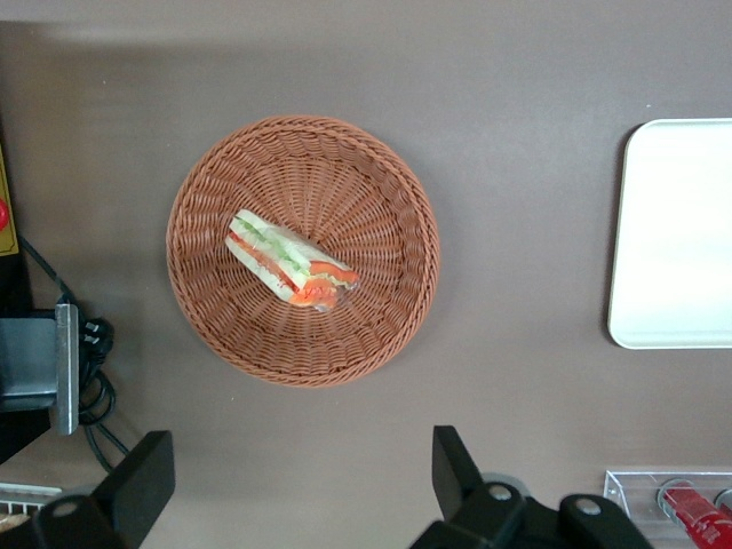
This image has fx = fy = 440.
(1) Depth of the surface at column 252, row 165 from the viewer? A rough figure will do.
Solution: About 50 centimeters.
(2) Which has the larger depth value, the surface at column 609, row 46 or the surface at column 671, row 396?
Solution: The surface at column 671, row 396.
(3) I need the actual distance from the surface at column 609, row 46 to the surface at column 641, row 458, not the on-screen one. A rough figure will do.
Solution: About 51 centimeters.
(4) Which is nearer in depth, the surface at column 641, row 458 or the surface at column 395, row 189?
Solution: The surface at column 395, row 189.
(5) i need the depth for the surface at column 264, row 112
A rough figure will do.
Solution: About 50 centimeters.
